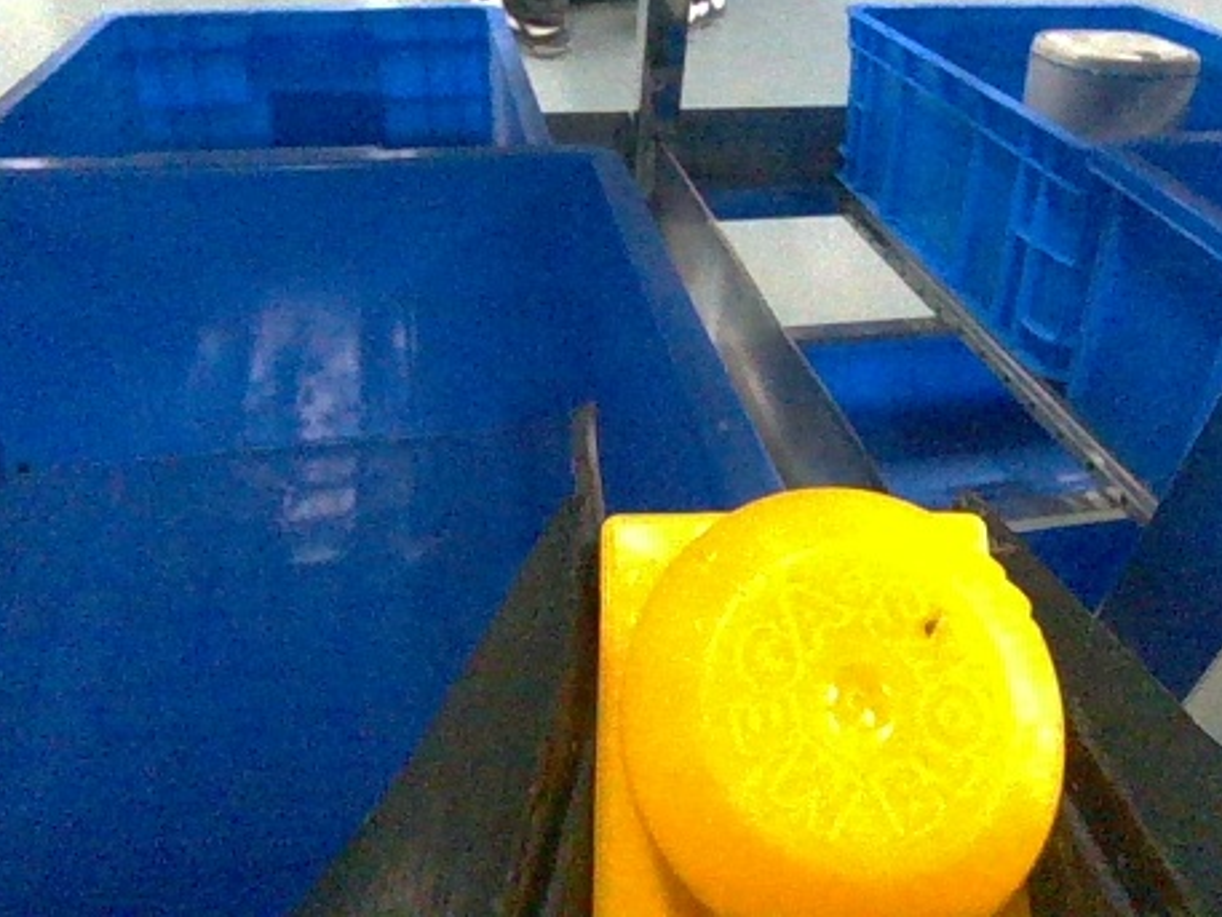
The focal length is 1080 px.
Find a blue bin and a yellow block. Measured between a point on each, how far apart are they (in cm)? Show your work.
Blue bin: at (364, 76), depth ≈ 94.0 cm
Yellow block: at (835, 709), depth ≈ 6.4 cm
Difference across the image ≈ 35.1 cm
Depth difference = 94.0 - 6.4 = 87.6 cm
Straight-line distance = √(difference across the image² + depth difference²) = √(35.1² + 87.6²) = 94.4 cm
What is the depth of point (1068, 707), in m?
0.069
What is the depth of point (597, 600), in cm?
8.0
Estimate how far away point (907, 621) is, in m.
0.067
